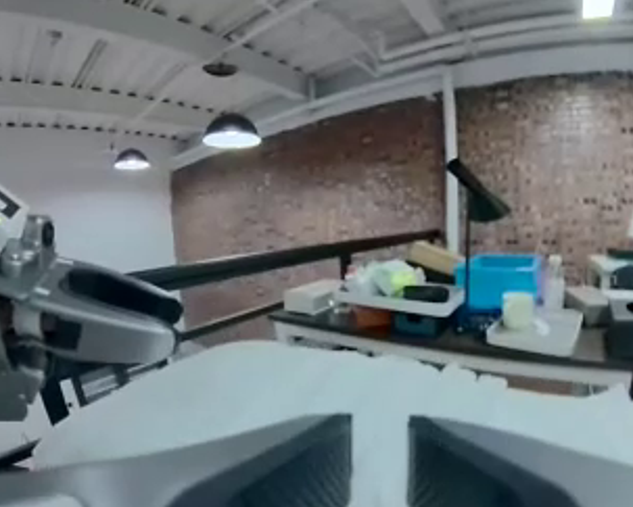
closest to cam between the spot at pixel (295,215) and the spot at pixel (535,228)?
The spot at pixel (535,228)
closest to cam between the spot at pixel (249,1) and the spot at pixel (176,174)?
The spot at pixel (249,1)
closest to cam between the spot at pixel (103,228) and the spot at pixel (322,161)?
The spot at pixel (322,161)
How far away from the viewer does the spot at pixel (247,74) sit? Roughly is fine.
3.1 m
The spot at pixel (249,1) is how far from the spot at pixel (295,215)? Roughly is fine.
2.5 m
